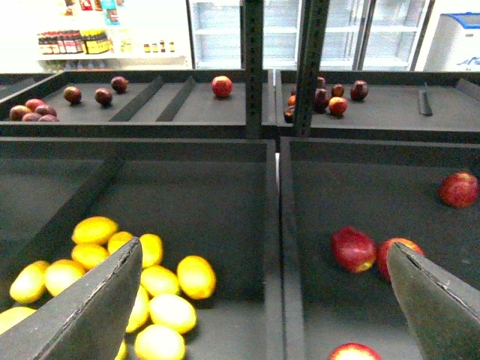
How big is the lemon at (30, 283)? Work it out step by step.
Real span ≈ 8.3 cm
Opposite edges: (18, 301), (46, 262)
Apparent span = sqrt((46 - 18)^2 + (301 - 262)^2) = 48 px
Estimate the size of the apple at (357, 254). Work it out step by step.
Real span ≈ 8.7 cm
Opposite edges: (339, 230), (368, 269)
Apparent span = sqrt((368 - 339)^2 + (269 - 230)^2) = 49 px
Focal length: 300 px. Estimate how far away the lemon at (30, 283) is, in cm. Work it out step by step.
Distance = focal length * real span / apparent span = 300 * 8.3 / 48 = 51.9 cm
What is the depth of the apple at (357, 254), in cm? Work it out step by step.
Distance = focal length * real span / apparent span = 300 * 8.7 / 49 = 53.3 cm
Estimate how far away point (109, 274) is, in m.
0.079
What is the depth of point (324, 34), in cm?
71.8
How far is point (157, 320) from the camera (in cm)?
46.7
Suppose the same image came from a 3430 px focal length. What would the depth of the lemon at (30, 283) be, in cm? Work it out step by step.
Distance = focal length * real span / apparent span = 3430 * 8.3 / 48 = 593.1 cm
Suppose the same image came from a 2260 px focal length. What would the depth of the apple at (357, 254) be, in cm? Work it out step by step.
Distance = focal length * real span / apparent span = 2260 * 8.7 / 49 = 401.3 cm
